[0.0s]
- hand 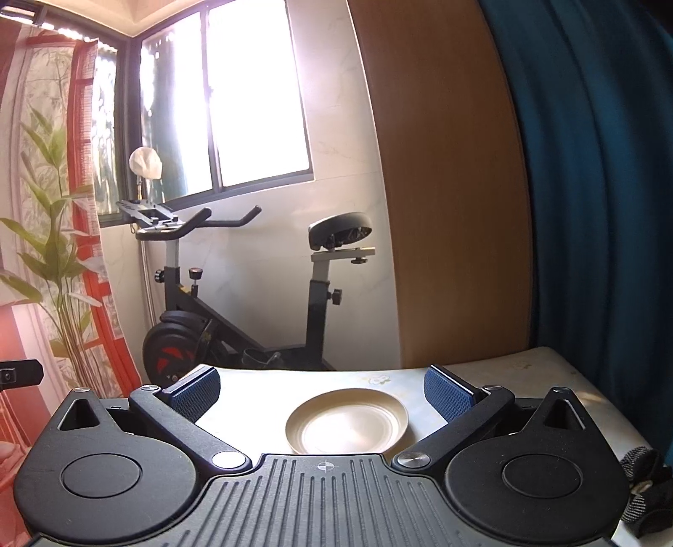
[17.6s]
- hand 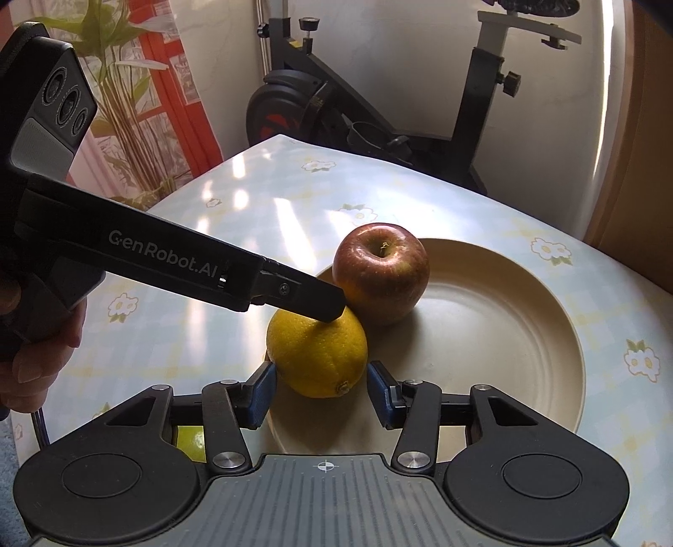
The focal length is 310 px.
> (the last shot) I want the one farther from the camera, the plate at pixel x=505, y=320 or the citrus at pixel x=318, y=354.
The plate.
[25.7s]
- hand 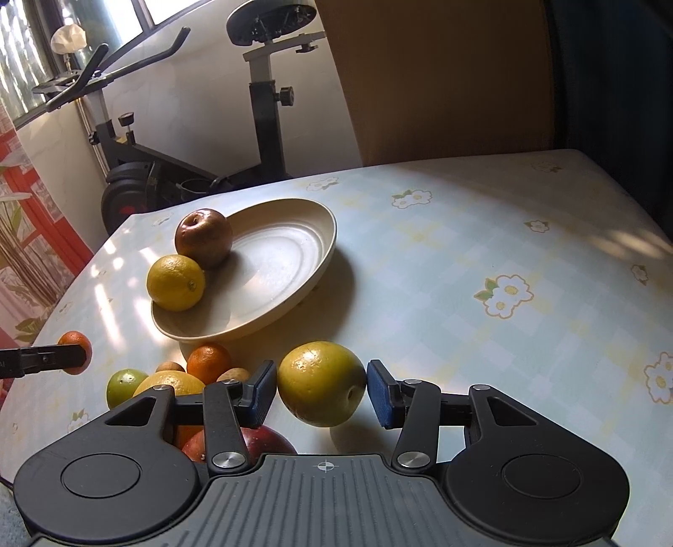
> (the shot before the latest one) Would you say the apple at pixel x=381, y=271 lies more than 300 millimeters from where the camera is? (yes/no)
No.
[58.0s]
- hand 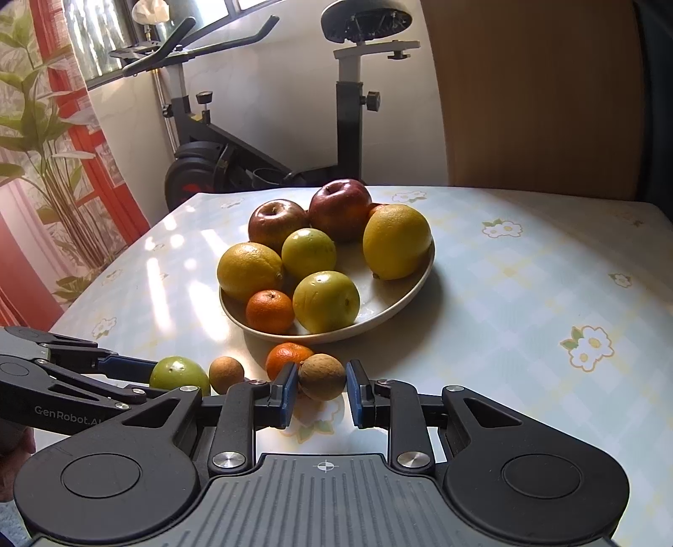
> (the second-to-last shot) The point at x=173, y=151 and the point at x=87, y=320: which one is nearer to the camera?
The point at x=87, y=320.
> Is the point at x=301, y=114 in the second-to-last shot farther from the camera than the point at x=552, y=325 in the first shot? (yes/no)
Yes.
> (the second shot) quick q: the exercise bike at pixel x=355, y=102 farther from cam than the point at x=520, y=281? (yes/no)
Yes.
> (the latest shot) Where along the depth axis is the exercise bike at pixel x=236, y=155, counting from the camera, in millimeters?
About 895 millimeters.
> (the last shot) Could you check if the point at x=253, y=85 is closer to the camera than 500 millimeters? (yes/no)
No.
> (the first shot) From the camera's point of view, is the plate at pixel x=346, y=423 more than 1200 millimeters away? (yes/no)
No.
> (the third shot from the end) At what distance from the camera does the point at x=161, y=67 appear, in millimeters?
About 539 millimeters.
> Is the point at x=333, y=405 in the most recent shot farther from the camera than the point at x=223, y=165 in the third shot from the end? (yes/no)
No.
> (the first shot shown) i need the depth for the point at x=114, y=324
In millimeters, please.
About 869 millimeters.
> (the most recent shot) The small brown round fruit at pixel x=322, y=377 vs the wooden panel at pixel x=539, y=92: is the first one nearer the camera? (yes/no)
Yes.
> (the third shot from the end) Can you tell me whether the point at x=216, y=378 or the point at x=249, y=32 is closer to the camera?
The point at x=216, y=378.
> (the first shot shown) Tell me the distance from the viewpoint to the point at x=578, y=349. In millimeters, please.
About 500 millimeters.
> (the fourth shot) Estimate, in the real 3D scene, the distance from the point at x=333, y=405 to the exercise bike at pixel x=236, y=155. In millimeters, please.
About 909 millimeters.
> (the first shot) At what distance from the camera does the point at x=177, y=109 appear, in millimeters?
About 1385 millimeters.
